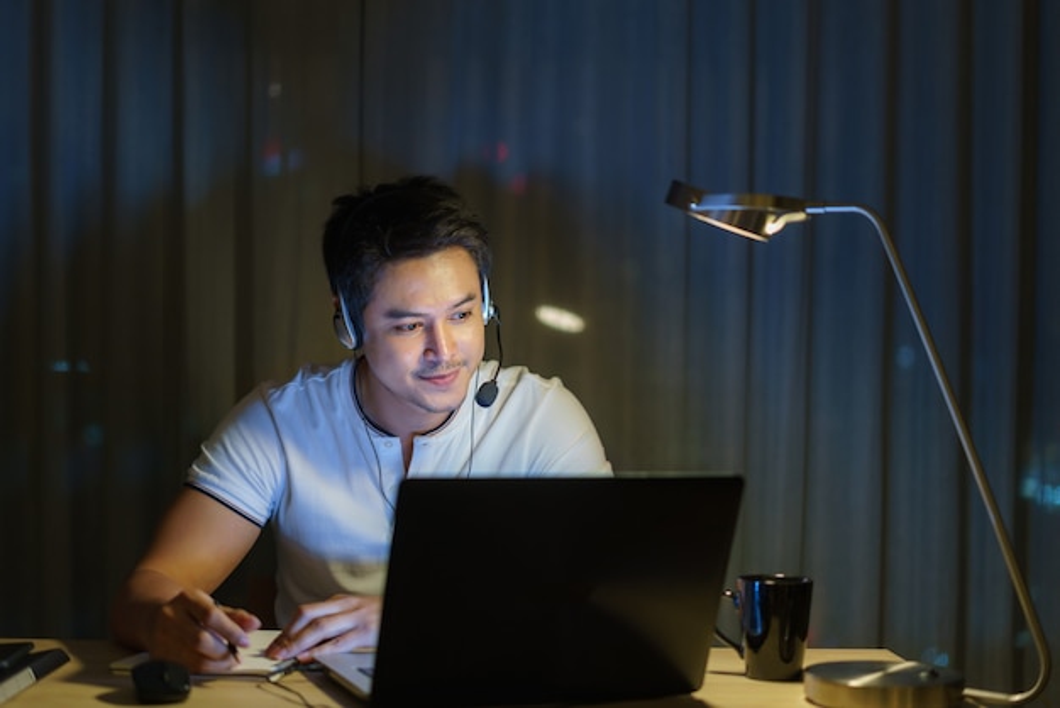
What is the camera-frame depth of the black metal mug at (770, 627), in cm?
147.7
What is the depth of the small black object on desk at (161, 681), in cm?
132.1
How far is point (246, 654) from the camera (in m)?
1.509
